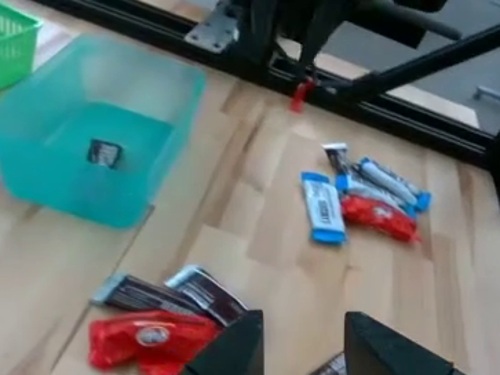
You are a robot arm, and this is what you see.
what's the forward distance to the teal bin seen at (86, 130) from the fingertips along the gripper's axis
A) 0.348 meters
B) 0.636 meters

A

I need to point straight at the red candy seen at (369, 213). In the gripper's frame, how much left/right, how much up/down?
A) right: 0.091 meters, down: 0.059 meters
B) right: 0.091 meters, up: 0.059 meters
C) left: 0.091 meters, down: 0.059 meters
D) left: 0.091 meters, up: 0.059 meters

A

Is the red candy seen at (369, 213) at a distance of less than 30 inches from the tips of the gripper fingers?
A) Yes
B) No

A

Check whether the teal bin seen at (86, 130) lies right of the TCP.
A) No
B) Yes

A

